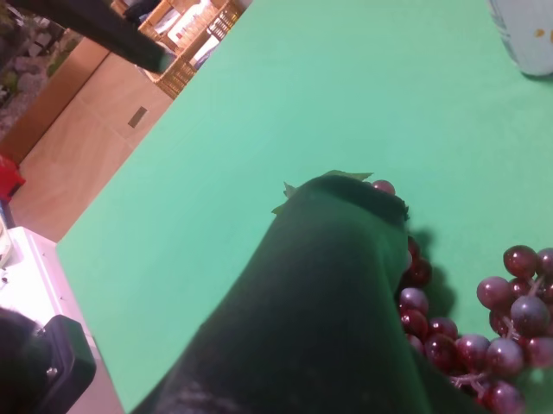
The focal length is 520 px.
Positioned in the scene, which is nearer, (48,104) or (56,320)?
(56,320)

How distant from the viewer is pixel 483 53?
438mm

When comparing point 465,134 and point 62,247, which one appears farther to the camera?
point 62,247

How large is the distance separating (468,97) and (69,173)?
2314 millimetres

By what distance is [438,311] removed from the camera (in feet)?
1.108

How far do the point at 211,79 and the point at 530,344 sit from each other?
21.76 inches

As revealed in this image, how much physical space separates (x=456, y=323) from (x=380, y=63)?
285mm

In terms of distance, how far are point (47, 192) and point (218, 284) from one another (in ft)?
7.365

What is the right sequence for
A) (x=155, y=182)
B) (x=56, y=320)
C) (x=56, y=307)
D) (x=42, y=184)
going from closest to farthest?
(x=56, y=320) → (x=155, y=182) → (x=56, y=307) → (x=42, y=184)

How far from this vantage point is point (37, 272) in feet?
4.262

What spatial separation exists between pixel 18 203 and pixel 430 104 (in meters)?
2.605

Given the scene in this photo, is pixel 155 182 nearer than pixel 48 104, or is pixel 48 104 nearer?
pixel 155 182

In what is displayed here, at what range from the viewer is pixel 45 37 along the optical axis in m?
3.062

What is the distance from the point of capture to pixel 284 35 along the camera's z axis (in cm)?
65.7

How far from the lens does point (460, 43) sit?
462 mm

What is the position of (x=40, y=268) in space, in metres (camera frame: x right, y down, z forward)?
(-0.590, 0.149, 1.323)

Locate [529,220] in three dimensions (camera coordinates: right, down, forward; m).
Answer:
(0.162, 0.007, 0.335)

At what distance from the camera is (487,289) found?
0.944ft

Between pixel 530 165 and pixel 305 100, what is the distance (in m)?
0.260

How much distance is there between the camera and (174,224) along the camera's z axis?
22.59 inches

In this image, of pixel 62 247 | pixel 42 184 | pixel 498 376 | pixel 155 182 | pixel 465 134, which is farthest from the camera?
pixel 42 184

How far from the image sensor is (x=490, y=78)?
1.373 feet

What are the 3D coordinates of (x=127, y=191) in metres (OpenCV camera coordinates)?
(-0.192, -0.024, 0.680)
